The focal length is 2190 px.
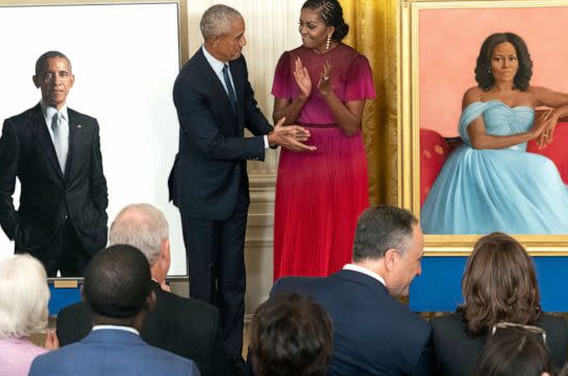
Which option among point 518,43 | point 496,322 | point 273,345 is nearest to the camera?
point 273,345

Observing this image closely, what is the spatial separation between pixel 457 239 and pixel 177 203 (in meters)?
1.58

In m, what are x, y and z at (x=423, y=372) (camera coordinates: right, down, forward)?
(0.44, 0.58, 6.85)

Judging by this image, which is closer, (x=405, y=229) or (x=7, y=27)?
(x=405, y=229)

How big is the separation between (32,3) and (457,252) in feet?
9.24

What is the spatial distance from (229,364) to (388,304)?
61 cm

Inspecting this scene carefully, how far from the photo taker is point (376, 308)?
6909mm

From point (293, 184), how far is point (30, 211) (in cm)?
156

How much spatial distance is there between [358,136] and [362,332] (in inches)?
223

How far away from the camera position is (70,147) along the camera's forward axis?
12.7 m

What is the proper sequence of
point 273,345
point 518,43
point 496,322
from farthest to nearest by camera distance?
point 518,43
point 496,322
point 273,345

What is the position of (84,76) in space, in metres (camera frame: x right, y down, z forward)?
(-1.15, -0.64, 12.64)

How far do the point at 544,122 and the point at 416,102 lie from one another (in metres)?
0.71

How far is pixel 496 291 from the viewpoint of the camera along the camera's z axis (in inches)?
272

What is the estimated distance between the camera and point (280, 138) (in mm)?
11977

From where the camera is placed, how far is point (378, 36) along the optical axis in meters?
13.6

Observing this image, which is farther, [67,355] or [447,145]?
[447,145]

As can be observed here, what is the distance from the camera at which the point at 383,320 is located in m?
6.82

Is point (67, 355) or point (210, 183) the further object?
point (210, 183)

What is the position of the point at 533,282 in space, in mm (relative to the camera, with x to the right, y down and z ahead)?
(794, 299, 6962)

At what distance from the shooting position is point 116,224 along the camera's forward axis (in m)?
7.76

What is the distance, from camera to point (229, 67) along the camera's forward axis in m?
12.2

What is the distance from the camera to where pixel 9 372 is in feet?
22.2
